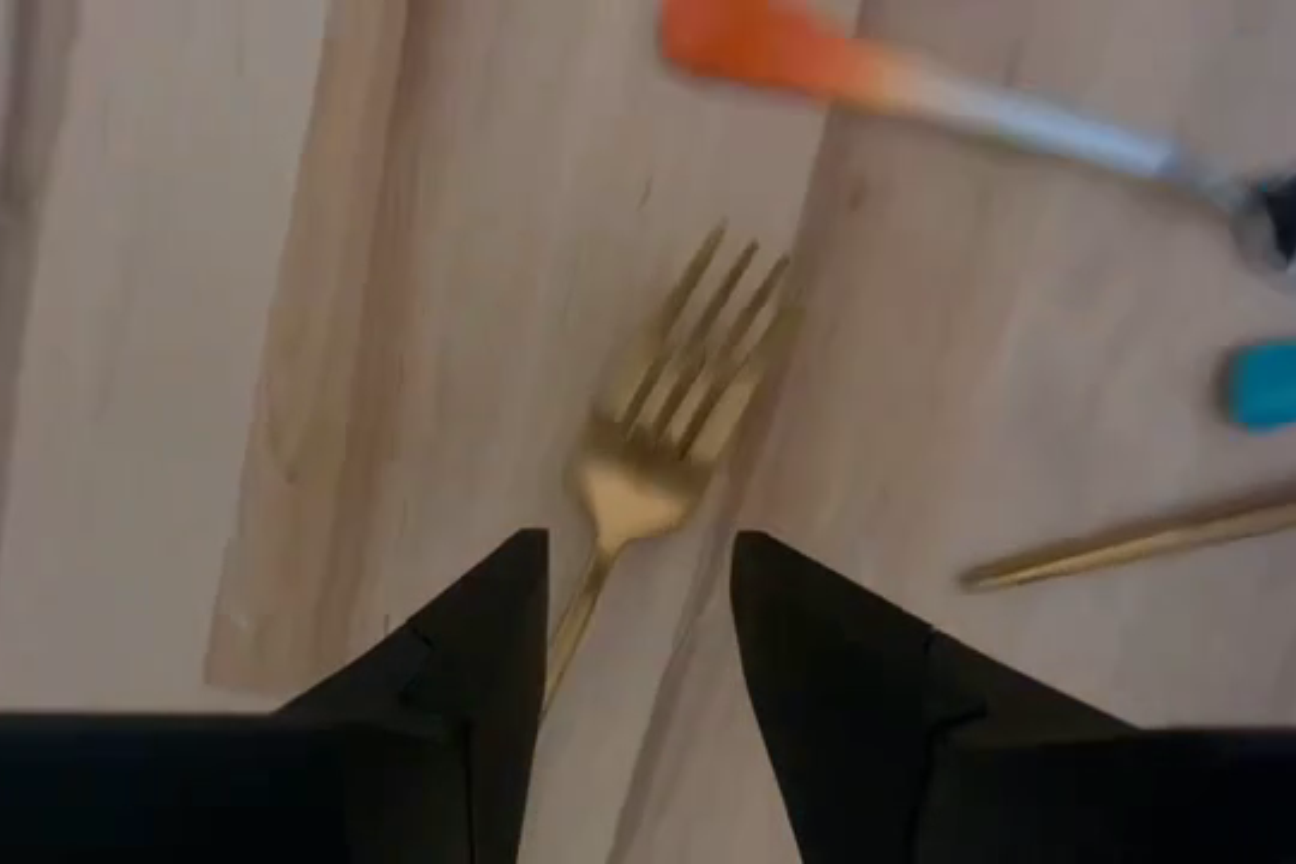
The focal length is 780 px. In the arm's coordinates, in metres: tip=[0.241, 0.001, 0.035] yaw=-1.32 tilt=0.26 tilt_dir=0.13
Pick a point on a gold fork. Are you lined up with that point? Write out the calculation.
Gold fork: at (668, 409)
Where the gripper would land: (624, 510)
Offset right in the picture ~ 0.009 m
Offset up in the picture ~ 0.020 m
Picture right, in the arm's axes = (cos(yaw), sin(yaw)) = (cos(-1.32), sin(-1.32)) = (0.248, -0.969)
Picture up, in the arm's axes = (-sin(yaw), cos(yaw)) = (0.969, 0.248)
Move = offset right * picture right + offset up * picture up = 0.009 * (0.248, -0.969) + 0.020 * (0.969, 0.248) = (0.022, -0.004) m
Goal = tip + move = (0.241, 0.001) + (0.022, -0.004) = (0.263, -0.003) m
Distance to move = sqrt(0.022**2 + (-0.004)**2) = 0.022 m
Lined up (within 0.02 m)? 0.022 >= 0.02, so no
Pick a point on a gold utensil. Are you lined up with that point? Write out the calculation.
Gold utensil: at (1244, 519)
Where the gripper would land: (624, 510)
Offset right in the picture ~ 0.135 m
Offset up in the picture ~ -0.005 m
Picture right, in the arm's axes = (cos(yaw), sin(yaw)) = (cos(-1.32), sin(-1.32)) = (0.248, -0.969)
Picture up, in the arm's axes = (-sin(yaw), cos(yaw)) = (0.969, 0.248)
Move = offset right * picture right + offset up * picture up = 0.135 * (0.248, -0.969) + (-0.005) * (0.969, 0.248) = (0.029, -0.132) m
Goal = tip + move = (0.241, 0.001) + (0.029, -0.132) = (0.270, -0.131) m
Distance to move = sqrt(0.029**2 + (-0.132)**2) = 0.135 m
Lined up (within 0.02 m)? 0.135 >= 0.02, so no
